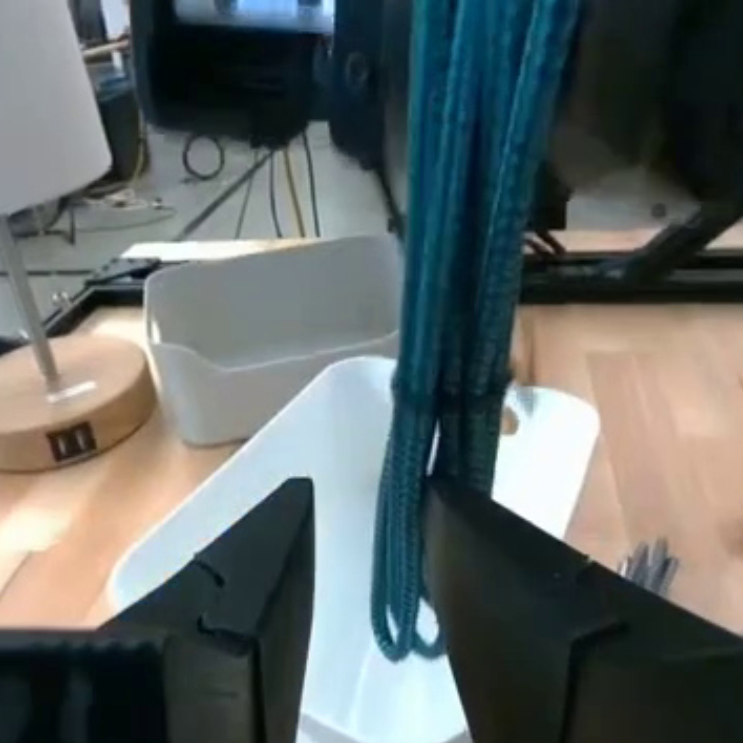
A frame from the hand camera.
Query: By how much, and which way, is the white tray located at x=378, y=704 off to the side of the gripper?
Result: In the left-right direction, the white tray located at x=378, y=704 is displaced from the claw by 2.0 cm to the right.
Query: How far into the scene is the white tray located at x=378, y=704, counting from the camera?
Result: In this image, the depth of the white tray located at x=378, y=704 is roughly 27.7 cm.
